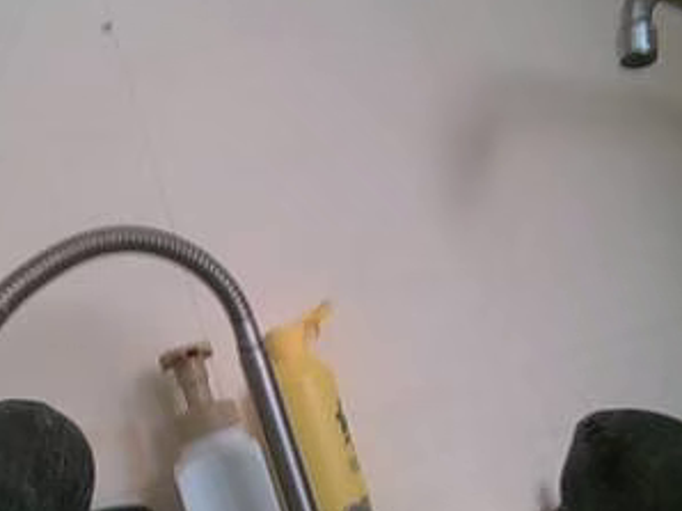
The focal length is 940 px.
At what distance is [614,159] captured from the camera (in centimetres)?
76.8

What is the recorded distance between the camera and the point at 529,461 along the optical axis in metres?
0.662

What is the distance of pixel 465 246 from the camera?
0.697 meters

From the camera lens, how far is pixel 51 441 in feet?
0.295

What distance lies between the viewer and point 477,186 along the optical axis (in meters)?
0.723

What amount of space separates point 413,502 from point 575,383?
0.511 feet

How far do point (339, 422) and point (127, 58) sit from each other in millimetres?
297

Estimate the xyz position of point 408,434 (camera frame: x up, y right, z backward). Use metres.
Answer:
(-0.123, 0.046, -0.638)

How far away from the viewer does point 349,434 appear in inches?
23.48

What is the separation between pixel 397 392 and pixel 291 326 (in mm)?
92

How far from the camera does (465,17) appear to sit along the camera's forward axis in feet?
2.566

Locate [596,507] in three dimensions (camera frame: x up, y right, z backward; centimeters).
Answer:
(-2.6, 2.6, -9.5)

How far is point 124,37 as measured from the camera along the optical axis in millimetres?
669

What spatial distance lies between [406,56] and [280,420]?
1.177 ft

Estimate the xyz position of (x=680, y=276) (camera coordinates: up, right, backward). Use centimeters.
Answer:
(-1.8, 26.2, -74.6)

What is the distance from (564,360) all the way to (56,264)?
1.301 feet

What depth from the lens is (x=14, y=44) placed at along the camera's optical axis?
0.642 m
